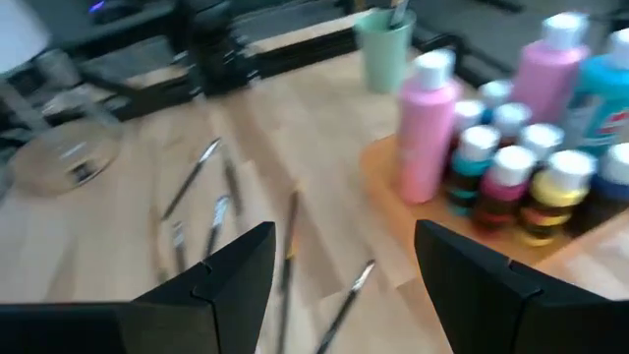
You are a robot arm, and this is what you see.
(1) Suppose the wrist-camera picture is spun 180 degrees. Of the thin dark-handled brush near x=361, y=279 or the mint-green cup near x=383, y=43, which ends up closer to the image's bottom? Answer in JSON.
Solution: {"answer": "the mint-green cup"}
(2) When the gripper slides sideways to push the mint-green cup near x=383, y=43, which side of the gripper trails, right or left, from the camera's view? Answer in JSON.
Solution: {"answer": "left"}
